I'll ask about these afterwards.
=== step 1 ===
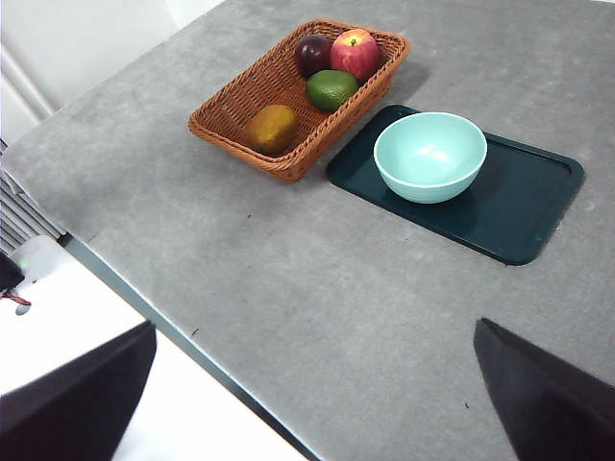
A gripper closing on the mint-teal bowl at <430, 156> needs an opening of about 0.12 m.
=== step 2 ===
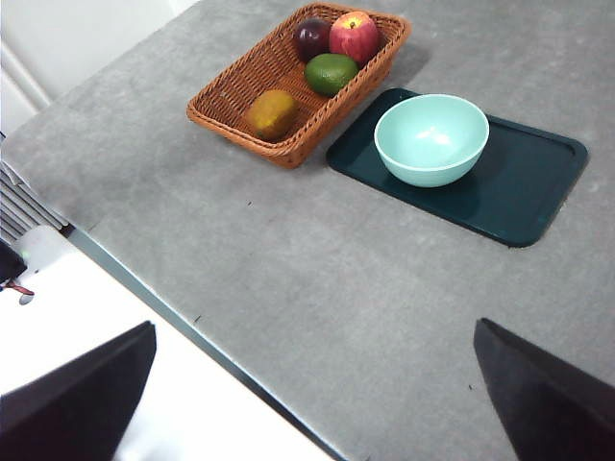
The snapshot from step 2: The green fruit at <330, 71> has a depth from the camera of 0.57 m.
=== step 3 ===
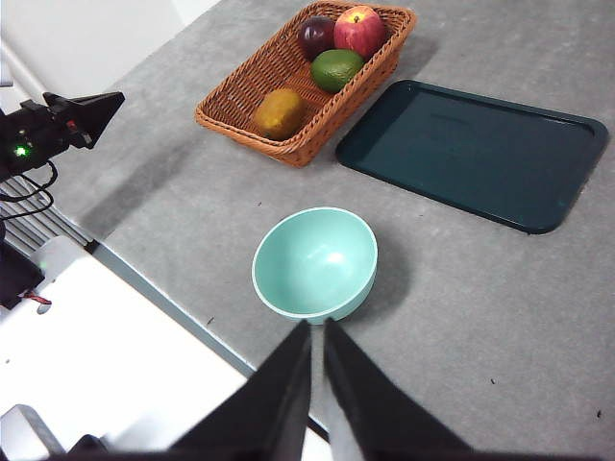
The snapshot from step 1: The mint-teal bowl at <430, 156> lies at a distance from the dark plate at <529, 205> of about 0.13 m.
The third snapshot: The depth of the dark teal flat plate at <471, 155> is 0.49 m.
